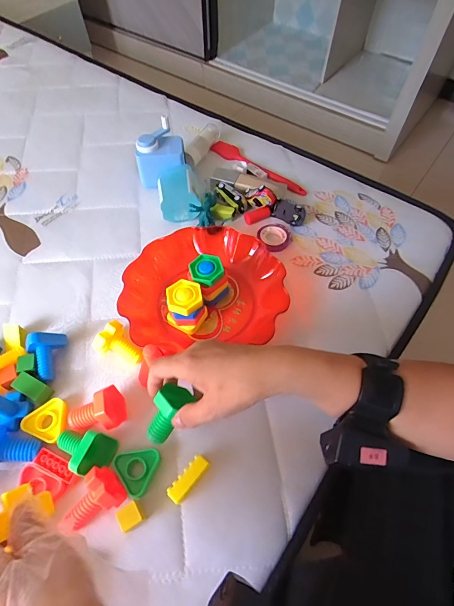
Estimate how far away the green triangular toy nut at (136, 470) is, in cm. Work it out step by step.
Edge pixels: (136, 450), (136, 500)
True span ≈ 5.2 cm
Apparent span = 500 - 450 = 50 px
Focal length ≈ 350 px
Depth = focal length · true span / apparent span = 350 · 5.2 / 50 = 36.4 cm
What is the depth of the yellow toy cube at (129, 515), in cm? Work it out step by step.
Edge pixels: (118, 524), (141, 509)
True span ≈ 2.7 cm
Apparent span = √((141 - 118)² + (524 - 509)²) = 27 px
Depth = focal length · true span / apparent span = 350 · 2.7 / 27 = 35.0 cm
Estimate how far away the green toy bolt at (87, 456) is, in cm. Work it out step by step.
Edge pixels: (57, 446), (118, 446)
True span ≈ 6.4 cm
Apparent span = 118 - 57 = 61 px
Depth = focal length · true span / apparent span = 350 · 6.4 / 61 = 36.7 cm
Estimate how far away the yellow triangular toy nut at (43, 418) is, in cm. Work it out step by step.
Edge pixels: (61, 399), (34, 437)
True span ≈ 5.3 cm
Apparent span = √((61 - 34)² + (437 - 399)²) = 47 px
Depth = focal length · true span / apparent span = 350 · 5.3 / 47 = 39.5 cm
